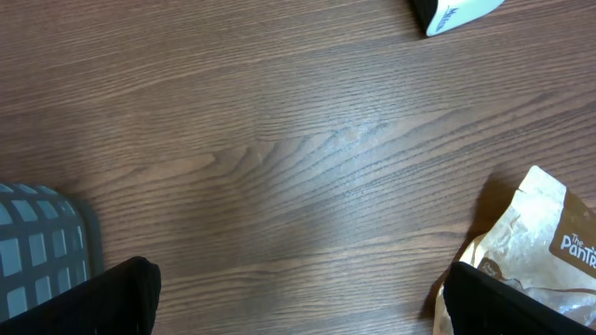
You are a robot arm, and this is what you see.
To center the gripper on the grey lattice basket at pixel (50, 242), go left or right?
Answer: Left
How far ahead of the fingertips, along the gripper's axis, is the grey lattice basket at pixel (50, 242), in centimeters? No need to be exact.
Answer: Roughly 11 cm
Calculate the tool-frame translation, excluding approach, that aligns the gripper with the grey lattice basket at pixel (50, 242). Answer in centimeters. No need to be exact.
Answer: Left: 19 cm and down: 8 cm
